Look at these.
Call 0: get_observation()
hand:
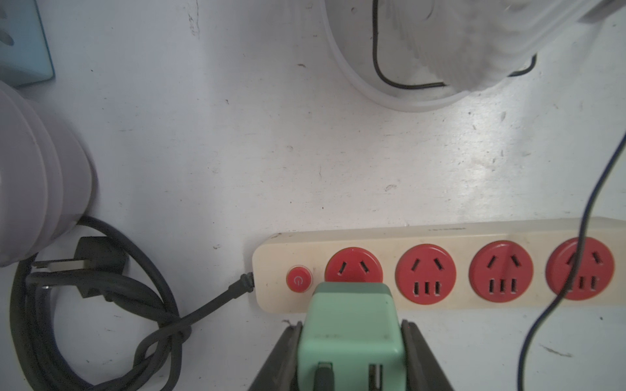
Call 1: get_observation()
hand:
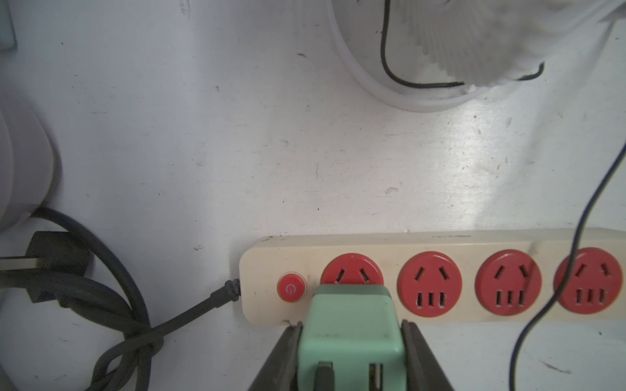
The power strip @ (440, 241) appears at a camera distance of 12.8 centimetres.
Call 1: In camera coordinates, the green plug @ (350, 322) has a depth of 8.4 centimetres.
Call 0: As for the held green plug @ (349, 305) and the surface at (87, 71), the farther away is the surface at (87, 71).
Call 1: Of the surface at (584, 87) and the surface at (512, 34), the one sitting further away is the surface at (584, 87).
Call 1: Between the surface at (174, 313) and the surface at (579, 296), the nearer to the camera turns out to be the surface at (579, 296).
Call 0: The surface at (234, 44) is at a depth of 15.4 centimetres.
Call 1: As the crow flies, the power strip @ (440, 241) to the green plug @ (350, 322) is 7.6 centimetres.
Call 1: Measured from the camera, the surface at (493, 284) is 12.5 centimetres away.
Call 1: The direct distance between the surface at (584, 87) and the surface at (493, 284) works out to 13.2 centimetres.
